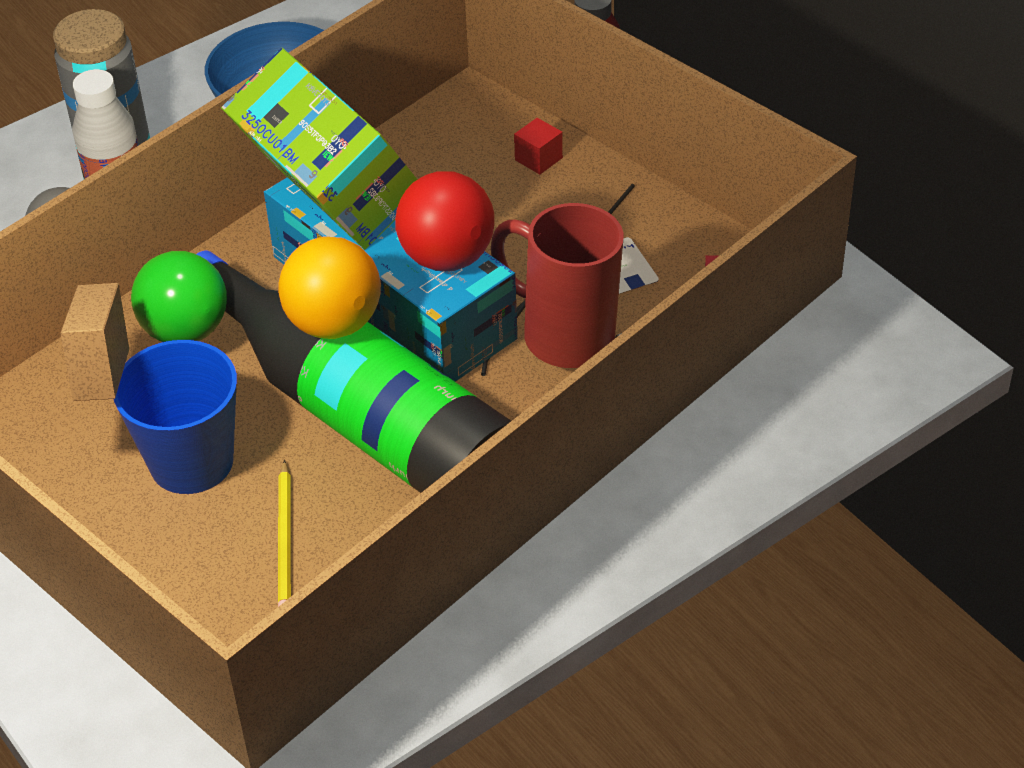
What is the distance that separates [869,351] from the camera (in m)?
1.488

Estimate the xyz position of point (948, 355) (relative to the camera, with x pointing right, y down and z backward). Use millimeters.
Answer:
(321, -21, -1483)

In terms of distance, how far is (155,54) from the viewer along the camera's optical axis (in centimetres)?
278.9

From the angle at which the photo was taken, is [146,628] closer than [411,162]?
Yes

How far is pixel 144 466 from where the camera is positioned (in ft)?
4.682

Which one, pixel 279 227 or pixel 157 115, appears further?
pixel 157 115

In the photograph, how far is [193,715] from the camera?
1.273 meters

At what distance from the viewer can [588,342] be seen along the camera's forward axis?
1.447m

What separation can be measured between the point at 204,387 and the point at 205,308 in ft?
0.191

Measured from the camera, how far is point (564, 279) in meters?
1.401

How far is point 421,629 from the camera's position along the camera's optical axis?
1.324 metres

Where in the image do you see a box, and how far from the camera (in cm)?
[95, 342], 132.0 cm

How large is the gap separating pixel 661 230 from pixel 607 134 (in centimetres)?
11.1

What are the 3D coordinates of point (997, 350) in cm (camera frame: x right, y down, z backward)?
(44.4, -3.1, -184.7)

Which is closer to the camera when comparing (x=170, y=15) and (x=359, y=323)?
(x=359, y=323)

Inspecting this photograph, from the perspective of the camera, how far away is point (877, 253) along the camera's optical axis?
1930 mm

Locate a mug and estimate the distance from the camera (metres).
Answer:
[568, 291], 1.408 metres

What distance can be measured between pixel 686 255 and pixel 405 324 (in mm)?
243

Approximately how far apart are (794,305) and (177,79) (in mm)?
585
